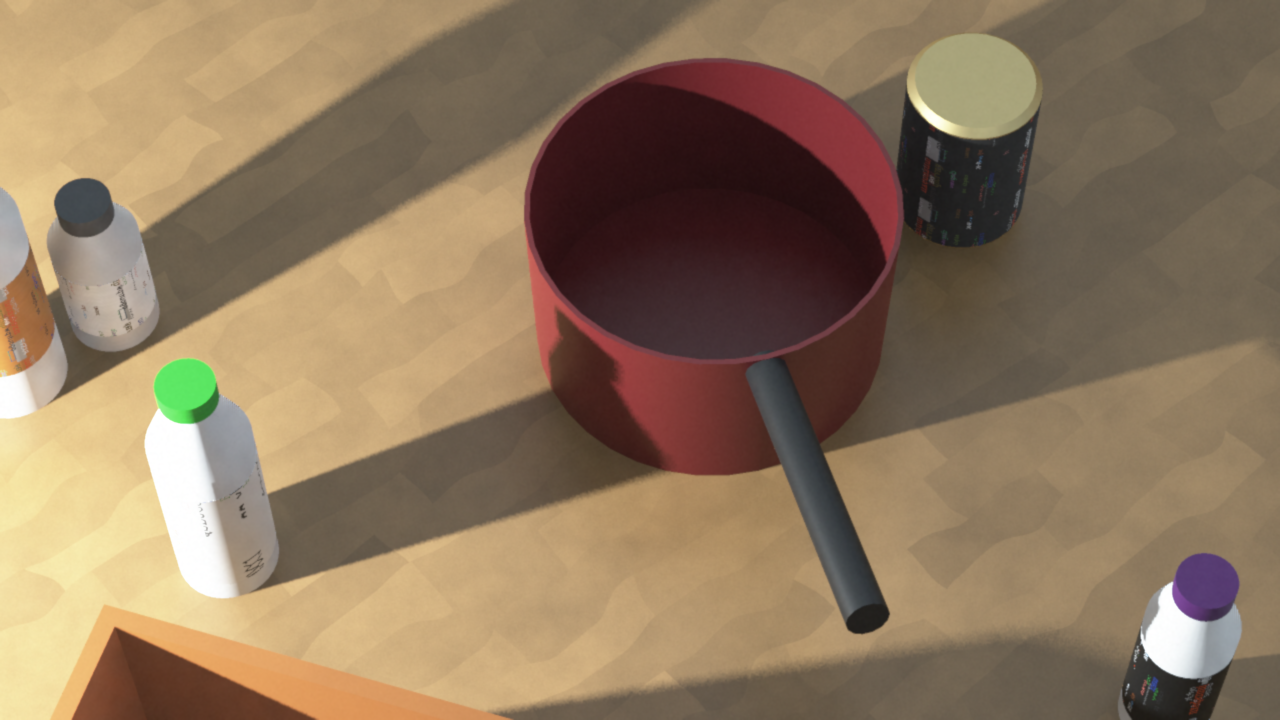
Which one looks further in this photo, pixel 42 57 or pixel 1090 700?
pixel 42 57

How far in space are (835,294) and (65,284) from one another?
425 millimetres

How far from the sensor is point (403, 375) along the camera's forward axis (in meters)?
1.56

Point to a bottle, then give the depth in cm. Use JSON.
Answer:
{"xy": [210, 483], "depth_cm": 138.9}

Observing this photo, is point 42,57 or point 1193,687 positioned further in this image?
point 42,57

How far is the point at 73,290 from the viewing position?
60.08 inches

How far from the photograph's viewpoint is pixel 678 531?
1.51 meters

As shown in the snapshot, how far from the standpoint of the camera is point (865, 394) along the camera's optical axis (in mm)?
1551

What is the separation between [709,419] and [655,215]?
184 mm

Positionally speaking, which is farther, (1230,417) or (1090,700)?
(1230,417)

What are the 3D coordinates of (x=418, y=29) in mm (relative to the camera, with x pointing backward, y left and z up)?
(-1698, 133, 199)

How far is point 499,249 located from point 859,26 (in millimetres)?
268

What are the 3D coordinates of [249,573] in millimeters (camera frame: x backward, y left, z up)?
(-1473, 204, -112)

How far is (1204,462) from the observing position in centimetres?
152.8

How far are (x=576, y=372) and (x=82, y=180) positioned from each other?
0.28 m

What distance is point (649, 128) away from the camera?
157.2 centimetres

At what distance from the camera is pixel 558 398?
1.55 m

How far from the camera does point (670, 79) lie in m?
1.54
